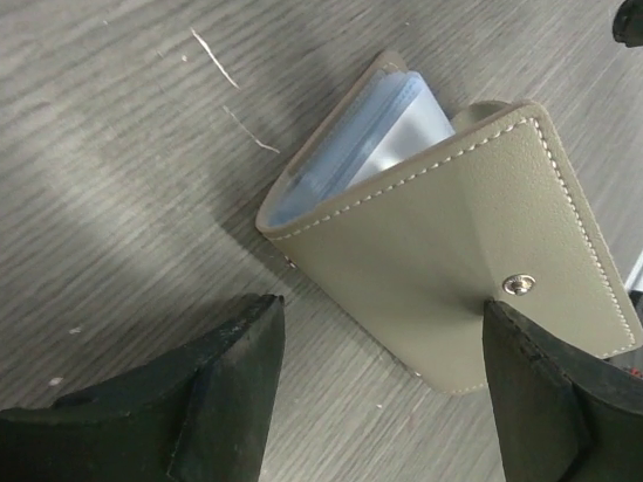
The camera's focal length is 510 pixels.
In this picture, how far from the camera is the point at [522, 26]? A rough figure will do.
roughly 22 cm

Find the distance between the point at [522, 26] and the point at [295, 396]. A rough figure will do.
roughly 19 cm

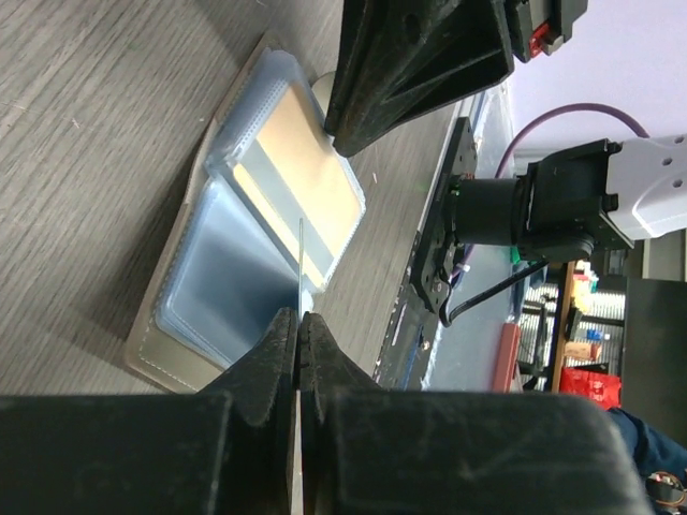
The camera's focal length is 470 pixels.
In this picture, how far from the camera is the point at [384, 268]? A rough figure will do.
roughly 35 cm

Find the distance between the point at [86, 226] and the point at [288, 326]. A rough figure will do.
roughly 7 cm

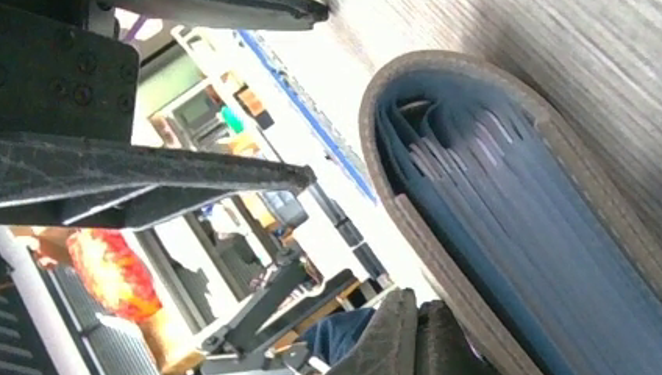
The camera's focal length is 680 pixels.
In this picture, how far from the camera is the point at [220, 172]? A rough figure will do.
roughly 18 cm

Find the distance between the point at [8, 286] and the point at [7, 144]. A rough figure will do.
roughly 467 cm

